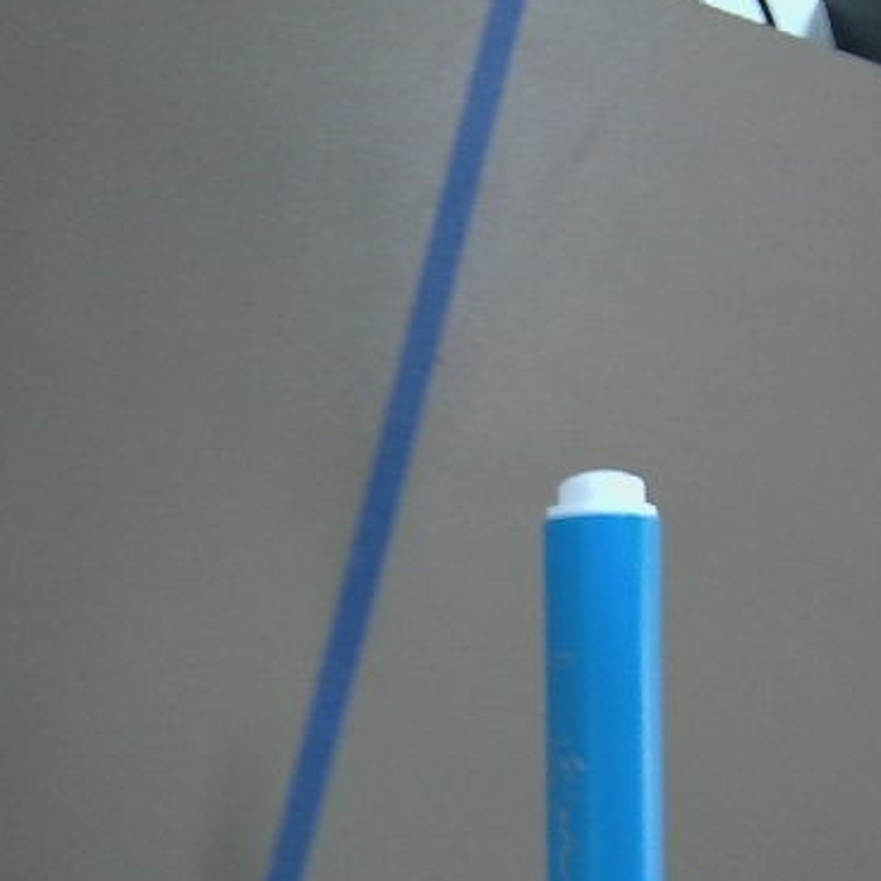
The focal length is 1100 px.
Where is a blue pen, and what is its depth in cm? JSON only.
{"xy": [599, 527], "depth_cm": 12.9}
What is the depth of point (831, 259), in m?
0.36
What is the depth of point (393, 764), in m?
0.32
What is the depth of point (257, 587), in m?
0.31
